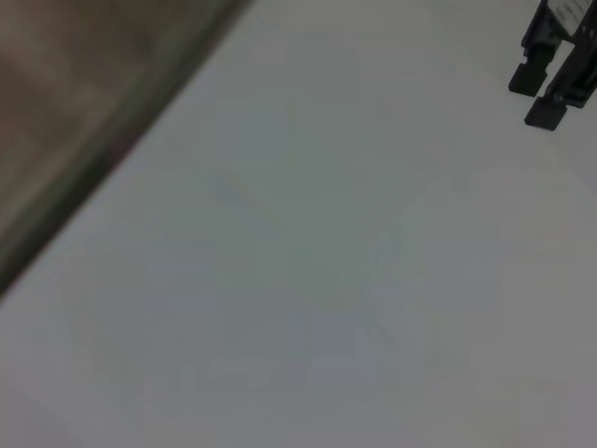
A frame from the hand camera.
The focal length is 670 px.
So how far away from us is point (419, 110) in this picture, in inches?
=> 19.8in.
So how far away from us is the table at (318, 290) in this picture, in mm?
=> 462mm.
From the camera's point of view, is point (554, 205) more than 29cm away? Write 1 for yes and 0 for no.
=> 1
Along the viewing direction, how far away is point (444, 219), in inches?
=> 19.4in.
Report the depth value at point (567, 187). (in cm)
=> 52.1cm.
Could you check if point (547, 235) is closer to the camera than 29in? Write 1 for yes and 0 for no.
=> 1
